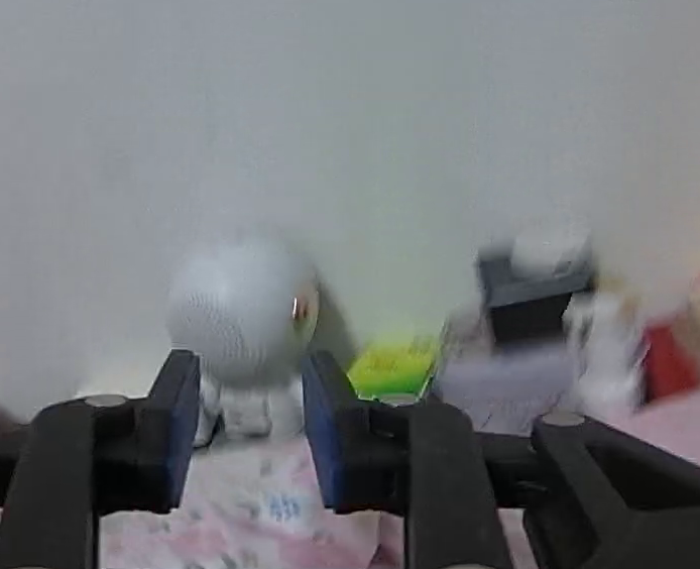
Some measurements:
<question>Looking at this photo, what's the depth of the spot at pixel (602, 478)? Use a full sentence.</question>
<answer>The distance between the lens and the spot at pixel (602, 478) is 8.0cm.</answer>
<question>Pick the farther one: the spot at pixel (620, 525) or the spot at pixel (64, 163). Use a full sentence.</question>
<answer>Ranking the spot at pixel (620, 525) and the spot at pixel (64, 163) by depth, the farther comes out as the spot at pixel (64, 163).</answer>
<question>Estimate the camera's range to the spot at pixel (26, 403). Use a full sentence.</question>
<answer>From where the picture was taken, the spot at pixel (26, 403) is about 54.8cm away.</answer>
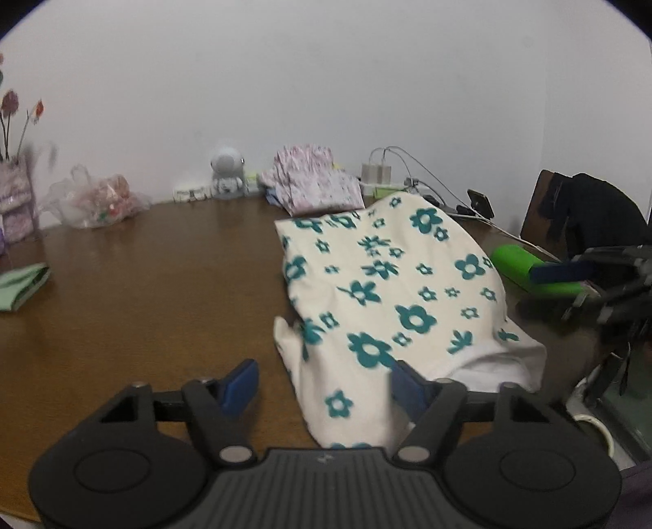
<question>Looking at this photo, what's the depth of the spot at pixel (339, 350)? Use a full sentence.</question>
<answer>The distance between the lens and the spot at pixel (339, 350) is 17.1cm.</answer>
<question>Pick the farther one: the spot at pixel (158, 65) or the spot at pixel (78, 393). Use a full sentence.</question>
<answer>Ranking the spot at pixel (158, 65) and the spot at pixel (78, 393) by depth, the farther comes out as the spot at pixel (158, 65).</answer>
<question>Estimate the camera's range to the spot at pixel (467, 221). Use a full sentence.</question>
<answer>From where the picture was taken, the spot at pixel (467, 221) is about 63.7cm away.</answer>
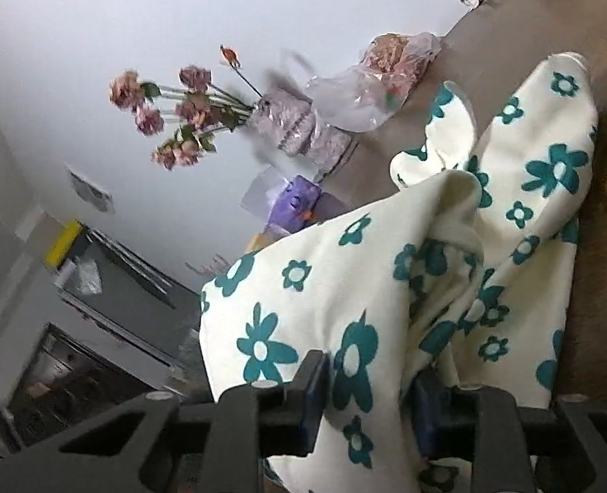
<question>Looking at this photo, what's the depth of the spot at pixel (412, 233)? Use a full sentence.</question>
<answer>The distance between the lens and the spot at pixel (412, 233) is 11.9cm.</answer>
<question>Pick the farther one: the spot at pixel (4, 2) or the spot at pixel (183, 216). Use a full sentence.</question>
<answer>Ranking the spot at pixel (4, 2) and the spot at pixel (183, 216) by depth, the farther comes out as the spot at pixel (183, 216).</answer>
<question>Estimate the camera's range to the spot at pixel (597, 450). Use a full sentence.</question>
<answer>From where the picture was taken, the spot at pixel (597, 450) is about 6.0cm away.</answer>
